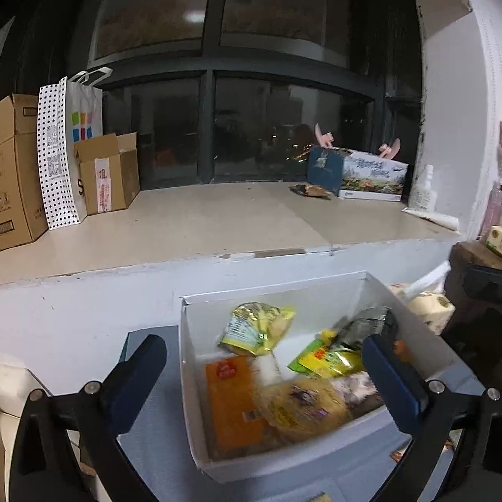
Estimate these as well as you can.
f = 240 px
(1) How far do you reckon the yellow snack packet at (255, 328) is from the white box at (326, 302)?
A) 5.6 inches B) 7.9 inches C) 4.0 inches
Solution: A
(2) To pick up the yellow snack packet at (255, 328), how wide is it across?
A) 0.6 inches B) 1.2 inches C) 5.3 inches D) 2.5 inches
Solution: D
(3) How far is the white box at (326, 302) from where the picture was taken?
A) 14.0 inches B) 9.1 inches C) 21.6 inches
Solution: A
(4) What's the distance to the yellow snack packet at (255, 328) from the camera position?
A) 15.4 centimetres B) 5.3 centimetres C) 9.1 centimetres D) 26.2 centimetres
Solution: D
